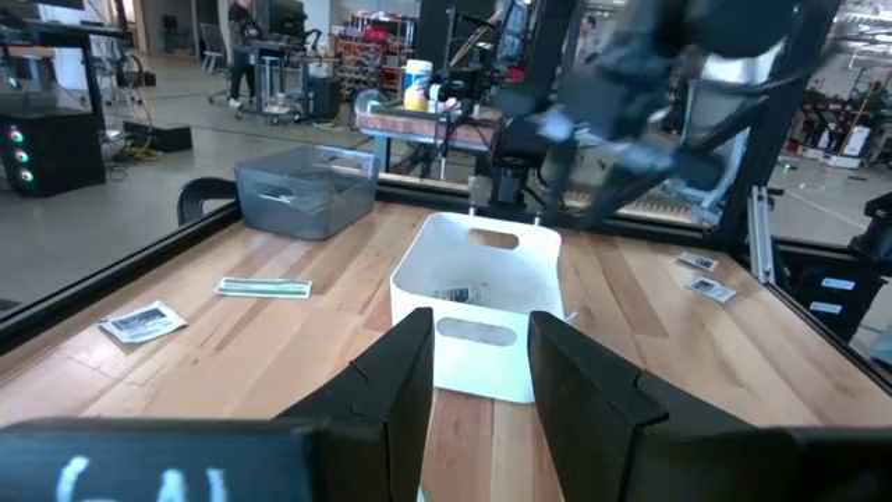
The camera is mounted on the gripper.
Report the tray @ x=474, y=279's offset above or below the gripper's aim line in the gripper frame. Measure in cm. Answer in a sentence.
The up/down offset of the tray @ x=474, y=279 from the tool axis, in the gripper frame, is 14.2 cm down.
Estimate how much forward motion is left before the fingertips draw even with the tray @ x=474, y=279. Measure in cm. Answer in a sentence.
The forward distance from the fingertips along the gripper's axis to the tray is 37.1 cm.
